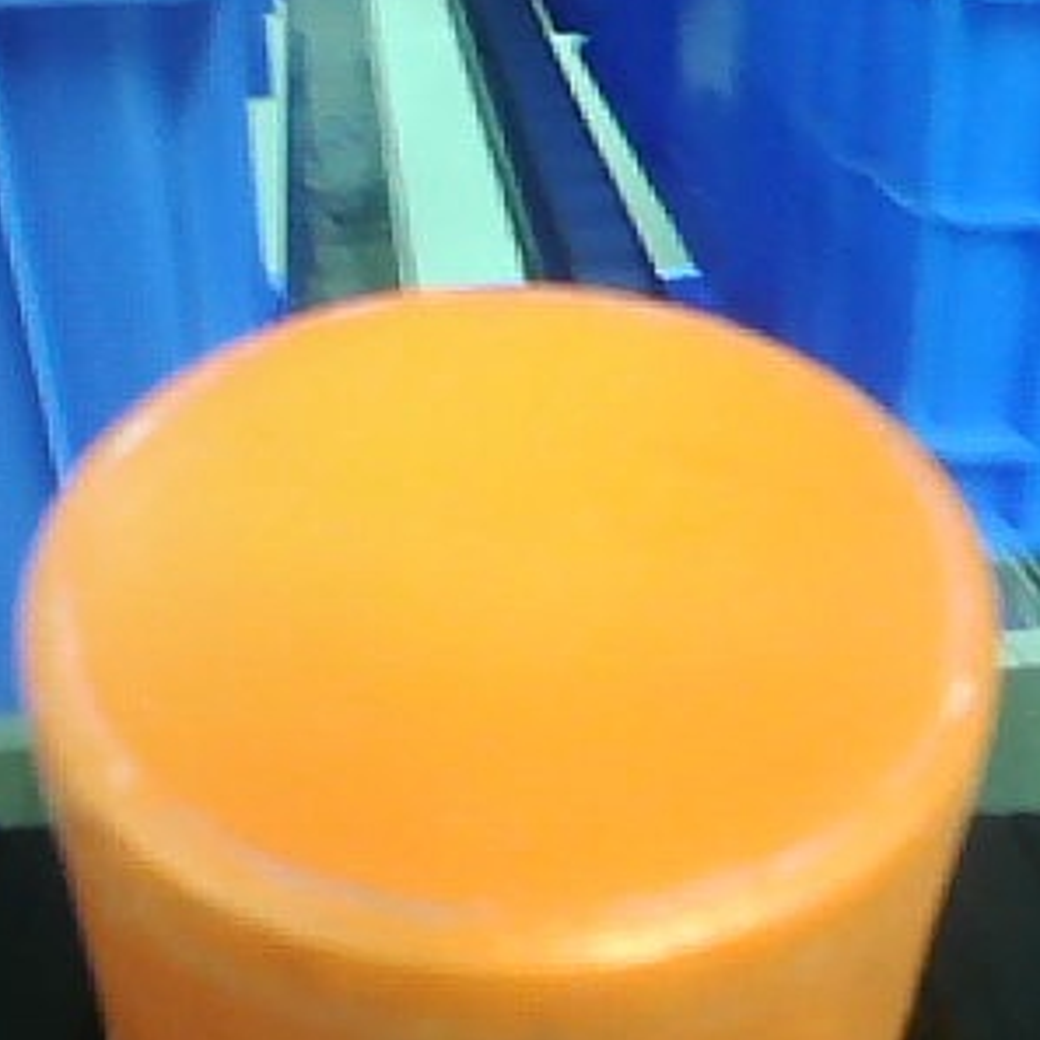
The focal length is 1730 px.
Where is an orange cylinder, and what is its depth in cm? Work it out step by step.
Position in the image: (505, 730)
Endpoints: (54, 821), (968, 821)
Apparent size = 968 − 54 = 914 px
Real size ≈ 4.0 cm
Depth = focal length × real size / apparent size = 1730 × 4.0 / 914 = 7.6 cm
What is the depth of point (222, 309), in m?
0.32
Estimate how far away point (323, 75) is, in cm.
63.1
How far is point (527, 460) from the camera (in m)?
0.09
